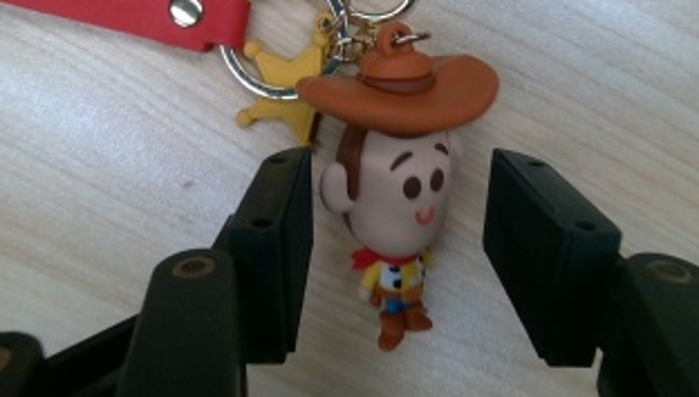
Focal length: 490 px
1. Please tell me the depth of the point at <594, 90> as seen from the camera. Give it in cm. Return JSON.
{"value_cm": 11.8}
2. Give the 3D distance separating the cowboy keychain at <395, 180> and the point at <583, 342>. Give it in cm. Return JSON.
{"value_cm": 3.9}
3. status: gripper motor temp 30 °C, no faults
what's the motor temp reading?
The gripper motor temp is 30 °C.
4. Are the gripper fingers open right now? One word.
Yes
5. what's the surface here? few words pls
Pale surface with wood grain
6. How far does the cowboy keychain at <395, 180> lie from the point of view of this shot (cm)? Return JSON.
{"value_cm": 8.3}
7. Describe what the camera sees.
A small cartoon figure with a big head and a brown hat lies between two black gripper fingers. It's attached to metal rings along with a yellow star-shaped charm and a red strap. Everything is resting on a light wood-grain surface.
